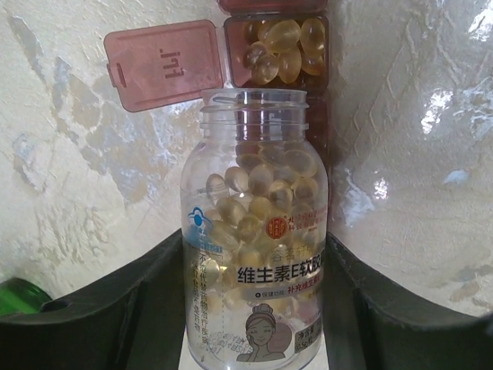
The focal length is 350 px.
**Question:** how far the pill bottle at (255, 187) from the lid at (161, 66)
**Answer:** Approximately 5.8 cm.

**Question:** Camera distance of the lid at (161, 66)?
**Answer:** 12.4 cm.

**Question:** Grasp planning: width of the lid at (161, 66)?
**Answer:** Best guess: 2.7 cm.

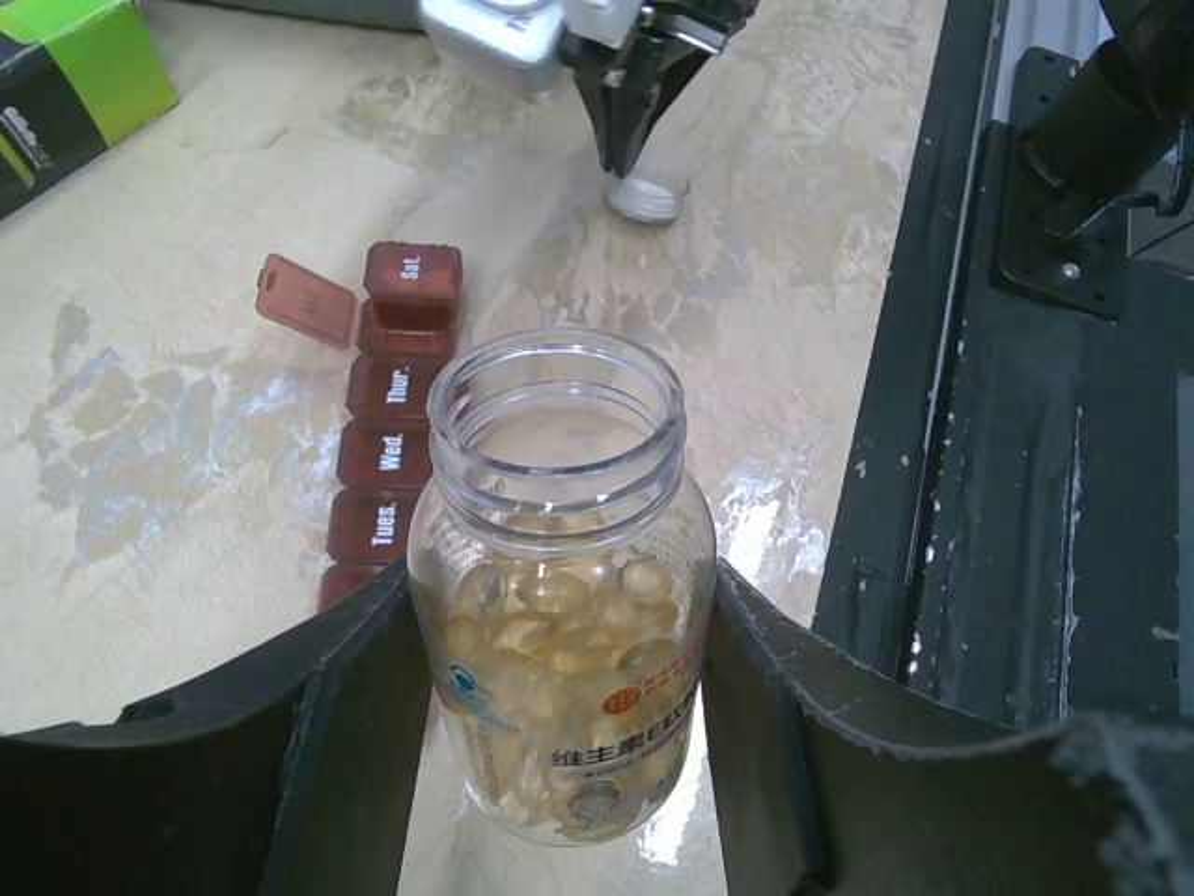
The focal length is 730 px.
**Question:** Camera distance of the bottle at (562, 551)?
**Answer:** 9.7 cm.

**Question:** Grasp planning: width of the bottle at (562, 551)?
**Answer:** Best guess: 4.7 cm.

